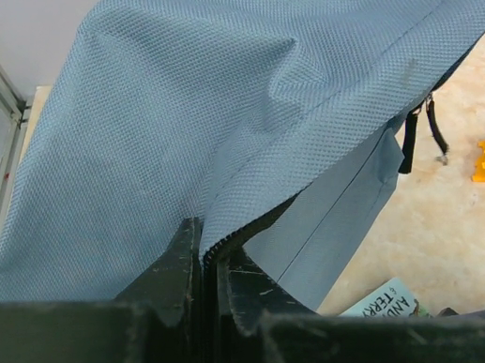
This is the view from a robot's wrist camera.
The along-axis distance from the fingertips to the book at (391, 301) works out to 4 in.
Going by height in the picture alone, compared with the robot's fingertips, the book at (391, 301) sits lower.
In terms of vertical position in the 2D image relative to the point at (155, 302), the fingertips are further up.
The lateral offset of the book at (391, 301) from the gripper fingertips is 7 in right.
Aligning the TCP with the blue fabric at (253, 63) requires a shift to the right.
